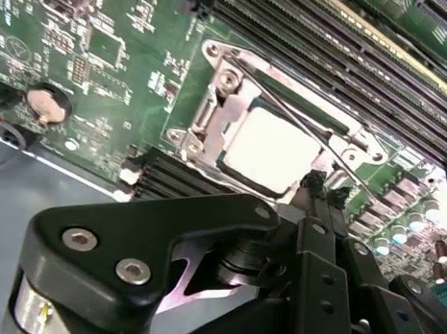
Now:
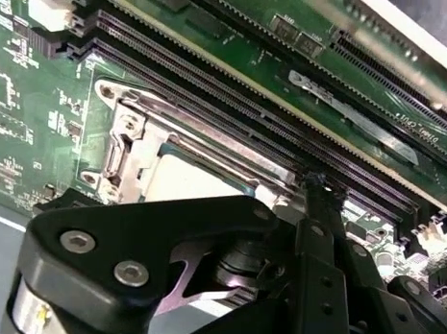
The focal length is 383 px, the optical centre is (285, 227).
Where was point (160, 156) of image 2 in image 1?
[249, 111]
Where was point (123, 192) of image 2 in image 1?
[206, 147]
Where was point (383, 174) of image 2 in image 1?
[440, 123]
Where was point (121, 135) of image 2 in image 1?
[216, 91]
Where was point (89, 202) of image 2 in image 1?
[169, 159]
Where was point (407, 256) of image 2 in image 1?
out of view
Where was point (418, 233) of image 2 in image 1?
out of view
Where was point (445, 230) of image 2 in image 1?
out of view
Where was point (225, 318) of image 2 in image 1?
on the gripper
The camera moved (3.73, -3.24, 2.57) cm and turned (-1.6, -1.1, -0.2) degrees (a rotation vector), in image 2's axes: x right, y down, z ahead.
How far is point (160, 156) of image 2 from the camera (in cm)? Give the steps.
In image 1: (249, 111)
Lens distortion: small
Corrected for the turn = (249, 111) rotated by (1.6, 1.1, 0.2) degrees = (257, 99)
Shift in x = 257 − 160 = 97 px
Pixels from centre = 257 − 285 = -28 px
Depth = (focal length × move right − pixels from centre × move ahead) ÷ shift = (383 × 3.73 − (-28) × 2.57) ÷ 97 = (1428.59 − (-71.96)) ÷ 97 = 1500.55 ÷ 97 = 15.5 cm
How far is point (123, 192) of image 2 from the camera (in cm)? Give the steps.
In image 1: (206, 147)
Lens distortion: small
Corrected for the turn = (206, 147) rotated by (1.6, 1.1, 0.2) degrees = (213, 136)
Shift in x = 213 − 123 = 90 px
Pixels from centre = 213 − 285 = -72 px
Depth = (focal length × move right − pixels from centre × move ahead) ÷ shift = (383 × 3.73 − (-72) × 2.57) ÷ 90 = (1428.59 − (-185.04)) ÷ 90 = 1613.63 ÷ 90 = 17.9 cm
